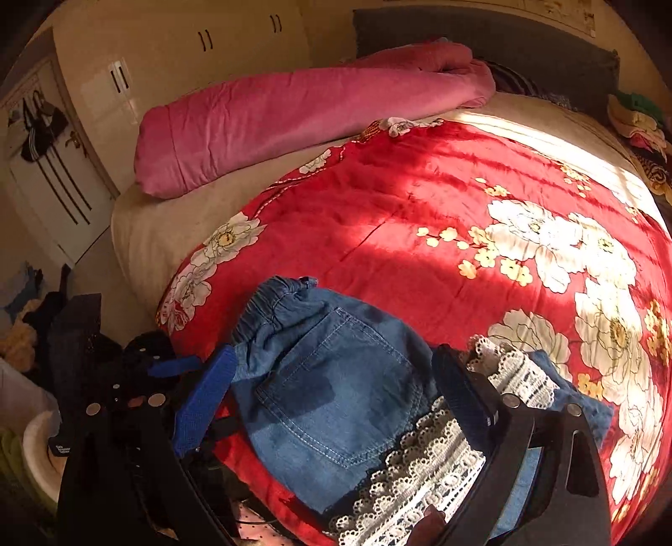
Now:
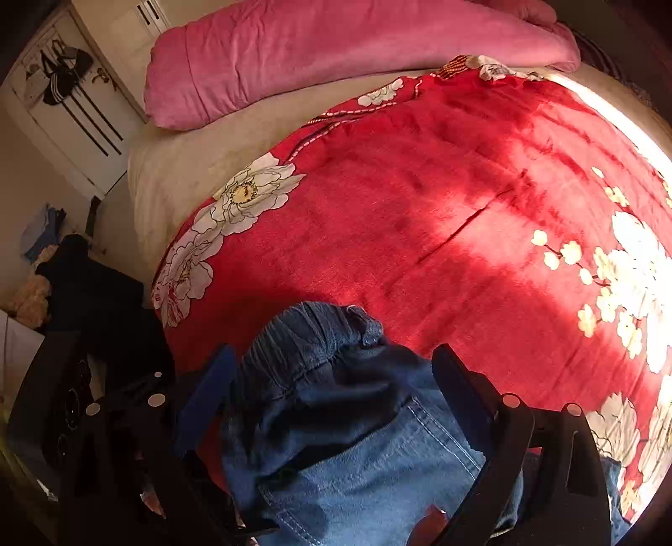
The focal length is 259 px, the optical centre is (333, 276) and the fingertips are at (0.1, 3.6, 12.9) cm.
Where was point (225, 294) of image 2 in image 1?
[221, 297]
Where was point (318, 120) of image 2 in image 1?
[273, 187]
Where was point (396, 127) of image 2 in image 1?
[325, 185]
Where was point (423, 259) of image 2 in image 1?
[344, 258]
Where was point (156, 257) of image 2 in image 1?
[158, 288]
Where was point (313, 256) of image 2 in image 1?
[278, 265]
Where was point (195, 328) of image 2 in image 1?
[199, 324]
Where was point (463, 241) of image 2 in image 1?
[369, 244]
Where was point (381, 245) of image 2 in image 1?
[318, 254]
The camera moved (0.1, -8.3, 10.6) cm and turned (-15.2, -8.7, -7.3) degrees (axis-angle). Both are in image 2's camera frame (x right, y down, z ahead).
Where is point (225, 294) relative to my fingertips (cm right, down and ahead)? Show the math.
In image 1: (221, 297)
Lens distortion: small
With the camera's turn undone = (221, 297) rotated by (15.2, 8.7, 7.3) degrees = (266, 217)
Shift in y = 217 - 294 = -77 px
Pixels from centre = 217 - 276 = -59 px
Depth = (focal length * move down - pixels from centre * move ahead) / shift = (259 * (-8.3) - (-59) * 10.6) / (-77) = (-2149.7 - (-625.4)) / (-77) = -1524.3 / (-77) = 19.8 cm
Right of the camera: about -8.7 cm
Down from the camera: about 1.5 cm
From the fingertips = (right, down, depth) - fingertips = (-8.7, 1.5, 19.8) - (0.1, 3.6, 12.9) = (-8.8, -2.1, 6.9) cm
Would the fingertips close on that exact spot? no
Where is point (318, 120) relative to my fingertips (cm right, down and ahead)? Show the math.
In image 1: (273, 187)
Lens distortion: too large to triangulate
Depth: about 26.7 cm
Right of the camera: about -1.7 cm
Down from the camera: about -18.6 cm
From the fingertips = (right, down, depth) - fingertips = (-1.7, -18.6, 26.7) - (0.1, 3.6, 12.9) = (-1.8, -22.2, 13.8) cm
Would the fingertips close on that exact spot? no
